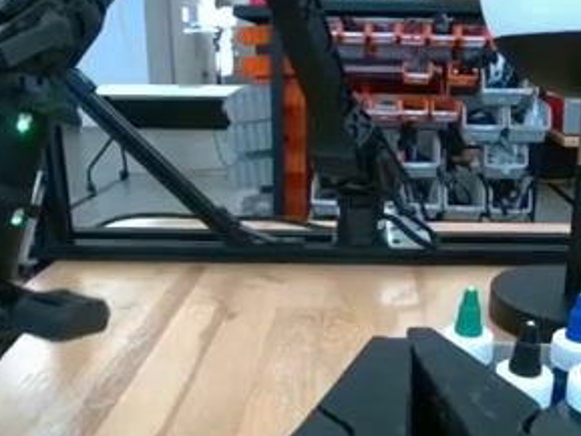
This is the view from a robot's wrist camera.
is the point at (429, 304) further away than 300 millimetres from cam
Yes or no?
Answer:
yes
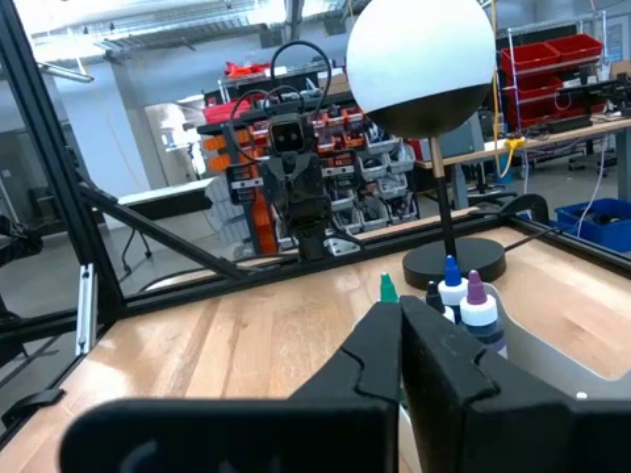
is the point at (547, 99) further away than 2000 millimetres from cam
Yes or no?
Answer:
yes
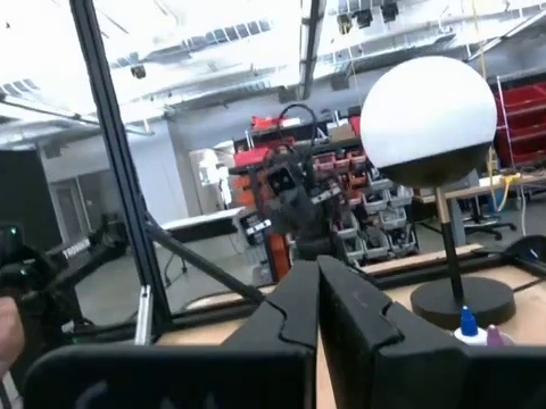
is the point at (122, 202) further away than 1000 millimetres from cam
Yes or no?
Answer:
no
